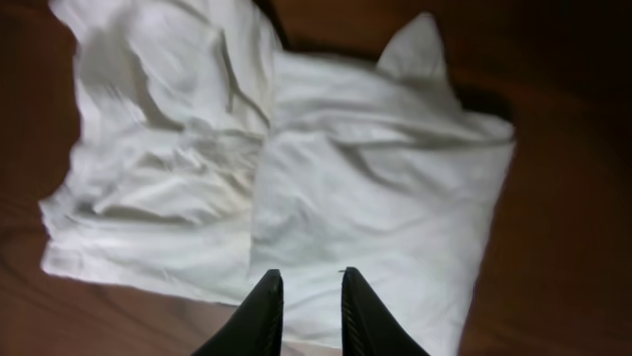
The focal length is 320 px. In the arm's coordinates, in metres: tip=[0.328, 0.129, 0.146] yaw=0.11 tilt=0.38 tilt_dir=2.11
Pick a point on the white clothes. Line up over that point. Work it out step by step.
White clothes: at (345, 178)
Where the gripper would land: (343, 213)
Error right in the image: about 0.002 m
Error up in the image: about 0.023 m
Image right, in the arm's axes = (cos(yaw), sin(yaw)) = (cos(0.11), sin(0.11)) = (0.994, 0.110)
Image up, in the arm's axes = (-sin(yaw), cos(yaw)) = (-0.110, 0.994)
Move = error right * image right + error up * image up = 0.002 * (0.994, 0.110) + 0.023 * (-0.110, 0.994) = (-0.001, 0.023) m
New position = tip + move = (0.328, 0.129) + (-0.001, 0.023) = (0.327, 0.152) m
Distance to move = sqrt((-0.001)^2 + 0.023^2) = 0.023 m
Lined up before the move (within 0.02 m)? 0.023 >= 0.02, so no
